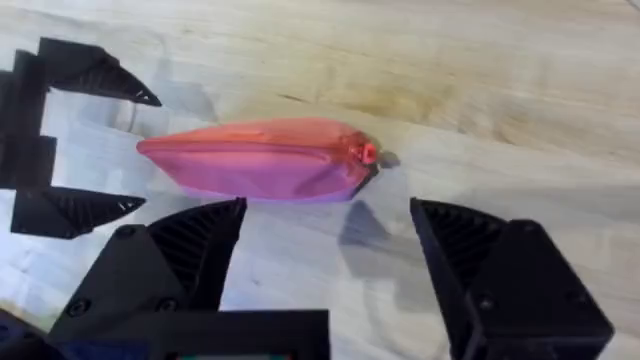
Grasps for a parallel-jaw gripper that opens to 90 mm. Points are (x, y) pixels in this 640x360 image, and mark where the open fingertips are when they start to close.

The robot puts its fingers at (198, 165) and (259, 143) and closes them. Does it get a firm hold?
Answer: No

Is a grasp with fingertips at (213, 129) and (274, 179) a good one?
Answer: No

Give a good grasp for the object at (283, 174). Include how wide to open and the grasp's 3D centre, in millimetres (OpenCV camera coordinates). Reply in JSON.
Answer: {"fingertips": [[243, 195], [261, 112]], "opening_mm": 84, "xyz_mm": [-71, -21, 360]}

